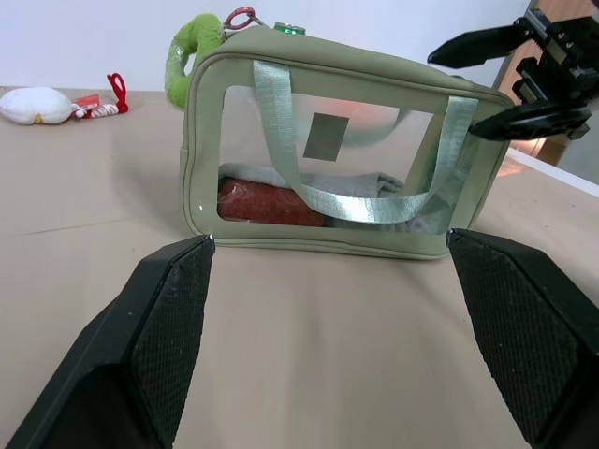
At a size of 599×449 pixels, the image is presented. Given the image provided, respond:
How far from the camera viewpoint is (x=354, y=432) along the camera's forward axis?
182mm

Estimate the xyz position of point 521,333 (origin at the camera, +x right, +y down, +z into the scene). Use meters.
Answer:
(0.042, 0.021, 0.070)

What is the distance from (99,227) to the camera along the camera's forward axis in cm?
28.0

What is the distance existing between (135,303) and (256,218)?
0.762ft

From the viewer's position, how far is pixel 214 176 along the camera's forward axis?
275mm

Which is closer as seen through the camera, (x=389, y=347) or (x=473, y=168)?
(x=389, y=347)

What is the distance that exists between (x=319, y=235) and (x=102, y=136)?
30.0 cm

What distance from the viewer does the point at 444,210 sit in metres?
0.319

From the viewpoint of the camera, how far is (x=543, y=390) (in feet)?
0.210

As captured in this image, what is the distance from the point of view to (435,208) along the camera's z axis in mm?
318

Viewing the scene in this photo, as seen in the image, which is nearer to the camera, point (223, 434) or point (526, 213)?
point (223, 434)

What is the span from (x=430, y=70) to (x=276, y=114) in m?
0.112

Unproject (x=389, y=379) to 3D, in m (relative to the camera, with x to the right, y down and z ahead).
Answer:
(0.052, 0.090, 0.214)

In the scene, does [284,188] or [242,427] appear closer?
[242,427]

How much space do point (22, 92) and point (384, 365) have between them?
1.575 ft

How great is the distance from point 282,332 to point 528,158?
748 millimetres

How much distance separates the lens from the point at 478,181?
0.309 metres

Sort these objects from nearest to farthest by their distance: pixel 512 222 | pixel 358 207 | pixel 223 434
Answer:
pixel 223 434 < pixel 358 207 < pixel 512 222

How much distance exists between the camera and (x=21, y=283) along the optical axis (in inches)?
8.53

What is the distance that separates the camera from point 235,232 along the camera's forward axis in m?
0.295

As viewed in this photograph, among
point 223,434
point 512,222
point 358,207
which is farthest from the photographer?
point 512,222

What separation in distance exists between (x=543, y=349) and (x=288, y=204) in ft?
0.790

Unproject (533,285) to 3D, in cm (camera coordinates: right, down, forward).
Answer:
(4.3, 1.1, 6.8)
